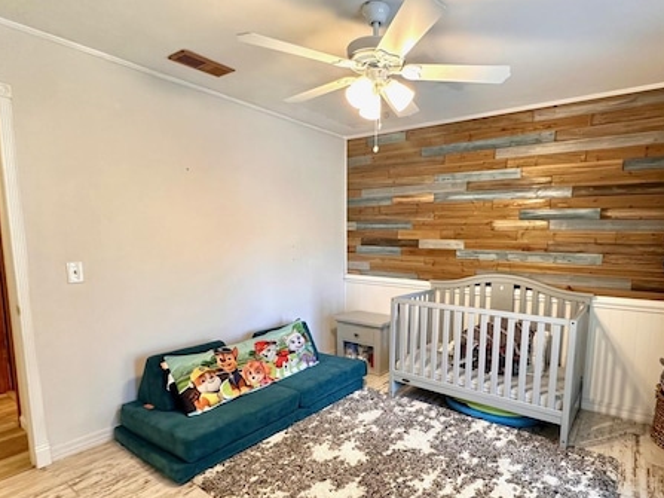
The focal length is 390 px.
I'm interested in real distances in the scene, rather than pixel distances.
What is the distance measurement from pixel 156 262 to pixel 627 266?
3.43 m

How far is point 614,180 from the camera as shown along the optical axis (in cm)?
267

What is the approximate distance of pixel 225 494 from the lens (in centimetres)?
206

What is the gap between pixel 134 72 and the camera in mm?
2872

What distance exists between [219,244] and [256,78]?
4.18ft

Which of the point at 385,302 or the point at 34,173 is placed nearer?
the point at 34,173

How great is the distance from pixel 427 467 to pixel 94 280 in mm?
2369

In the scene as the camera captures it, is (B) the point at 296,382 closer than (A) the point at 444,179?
Yes

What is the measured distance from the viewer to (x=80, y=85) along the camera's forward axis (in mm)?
2663

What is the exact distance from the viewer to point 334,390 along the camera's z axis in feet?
10.0

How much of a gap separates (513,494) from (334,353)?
8.89 feet

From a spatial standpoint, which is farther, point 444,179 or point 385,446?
point 444,179

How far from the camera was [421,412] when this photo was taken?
9.25 feet

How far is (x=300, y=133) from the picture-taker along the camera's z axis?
155 inches

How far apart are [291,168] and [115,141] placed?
1.47 metres

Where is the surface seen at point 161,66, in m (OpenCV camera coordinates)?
(-1.07, -1.16, 2.85)

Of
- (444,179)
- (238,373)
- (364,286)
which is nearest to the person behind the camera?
(238,373)

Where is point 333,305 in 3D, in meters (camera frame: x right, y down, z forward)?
(0.05, 0.65, 4.38)

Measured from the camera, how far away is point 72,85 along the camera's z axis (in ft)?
8.64

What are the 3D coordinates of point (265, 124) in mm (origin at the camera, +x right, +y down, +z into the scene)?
(-539, -1057, 3620)

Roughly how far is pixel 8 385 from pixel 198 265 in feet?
6.79

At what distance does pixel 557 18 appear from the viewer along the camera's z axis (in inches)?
73.9

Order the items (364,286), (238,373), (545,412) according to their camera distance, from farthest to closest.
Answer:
(364,286) → (238,373) → (545,412)
